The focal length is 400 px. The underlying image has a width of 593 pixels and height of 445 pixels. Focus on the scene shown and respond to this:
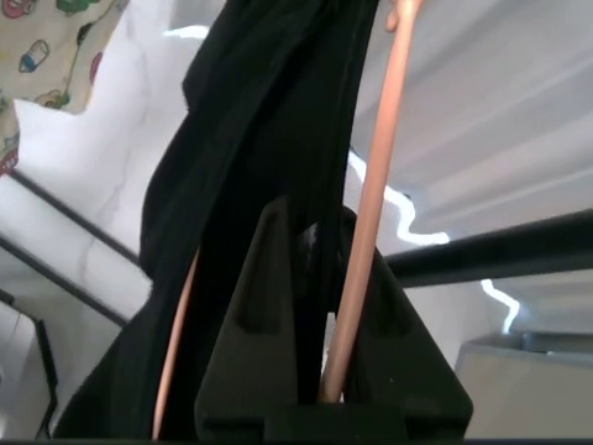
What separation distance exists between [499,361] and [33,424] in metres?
1.313

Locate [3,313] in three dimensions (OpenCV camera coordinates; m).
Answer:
(-0.683, 0.212, 0.880)

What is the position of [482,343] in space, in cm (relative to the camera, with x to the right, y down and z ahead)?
(64.7, 42.2, 142.9)

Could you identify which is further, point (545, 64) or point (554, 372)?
point (554, 372)

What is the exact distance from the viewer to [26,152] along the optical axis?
0.965m

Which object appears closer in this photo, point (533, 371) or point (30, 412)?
point (30, 412)

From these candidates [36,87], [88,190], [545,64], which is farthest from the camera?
[88,190]

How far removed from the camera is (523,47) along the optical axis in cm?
80.2

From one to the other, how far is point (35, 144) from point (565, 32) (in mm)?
1185

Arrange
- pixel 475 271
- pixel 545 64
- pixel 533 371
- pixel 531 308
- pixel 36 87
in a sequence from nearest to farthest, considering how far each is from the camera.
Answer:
pixel 475 271 → pixel 36 87 → pixel 545 64 → pixel 533 371 → pixel 531 308

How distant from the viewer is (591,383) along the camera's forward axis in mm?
1072

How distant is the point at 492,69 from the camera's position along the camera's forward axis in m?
0.877

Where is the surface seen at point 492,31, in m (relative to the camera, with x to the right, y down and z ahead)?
(0.385, -0.377, 0.807)

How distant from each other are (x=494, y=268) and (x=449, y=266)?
0.022 m

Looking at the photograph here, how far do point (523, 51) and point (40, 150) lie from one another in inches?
44.39

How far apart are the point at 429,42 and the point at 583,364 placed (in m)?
0.943

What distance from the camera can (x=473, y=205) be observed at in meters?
1.222

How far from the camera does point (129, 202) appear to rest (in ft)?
3.440

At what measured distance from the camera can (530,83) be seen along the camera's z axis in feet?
2.797

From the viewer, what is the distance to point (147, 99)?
3.694 feet

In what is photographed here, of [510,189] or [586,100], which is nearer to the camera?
[586,100]

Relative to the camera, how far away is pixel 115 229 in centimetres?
102.0

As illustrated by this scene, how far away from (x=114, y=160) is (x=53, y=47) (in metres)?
0.715
